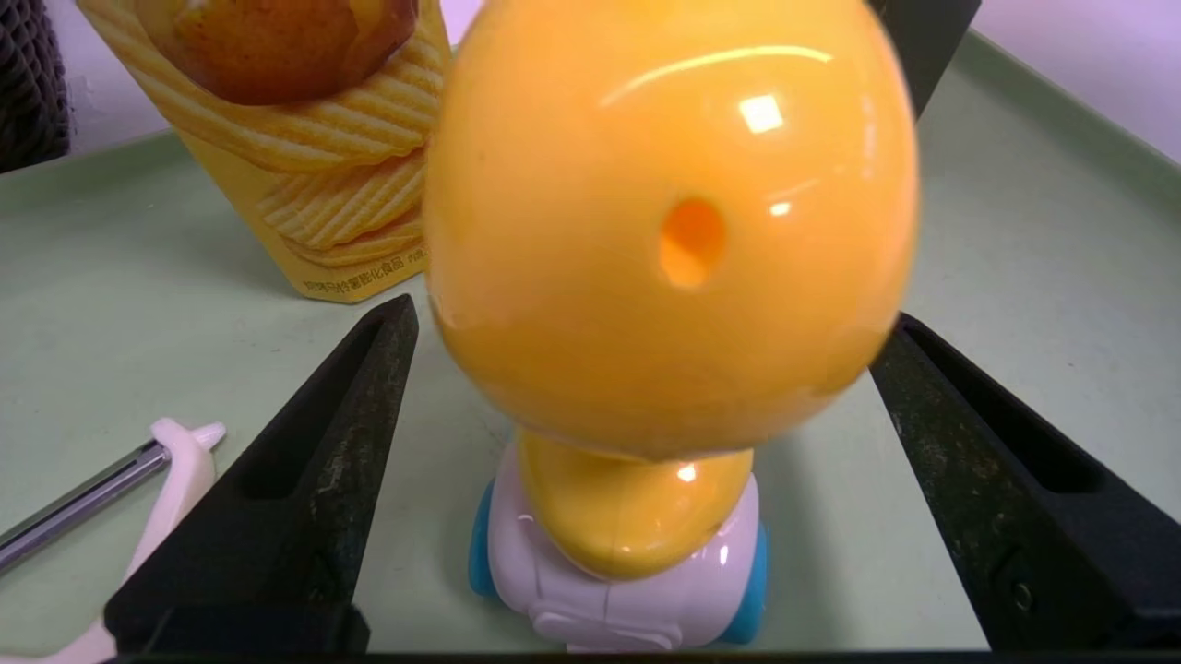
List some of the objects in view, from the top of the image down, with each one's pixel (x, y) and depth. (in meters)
yellow snack box: [314, 119], 0.122 m
yellow toy figure: [663, 237], 0.044 m
metal rod: [29, 537], 0.132 m

